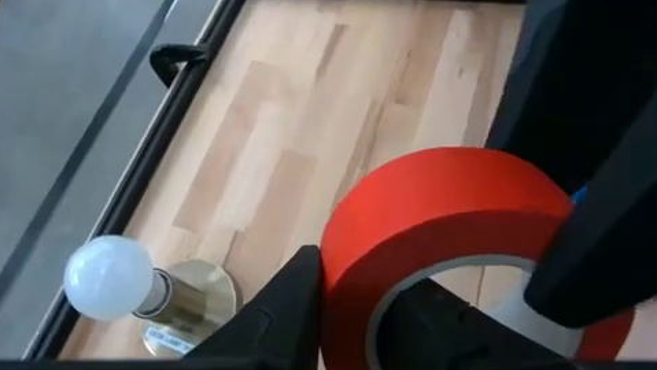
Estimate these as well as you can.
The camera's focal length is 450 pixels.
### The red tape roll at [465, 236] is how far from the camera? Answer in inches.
3.1 in

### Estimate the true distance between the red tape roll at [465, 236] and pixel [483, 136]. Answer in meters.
0.378 m

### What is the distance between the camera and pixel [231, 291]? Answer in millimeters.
399 mm

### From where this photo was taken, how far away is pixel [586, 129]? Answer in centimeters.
9.9 cm

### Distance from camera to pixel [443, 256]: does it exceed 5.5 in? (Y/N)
N

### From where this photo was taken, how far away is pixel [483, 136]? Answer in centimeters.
43.3 cm

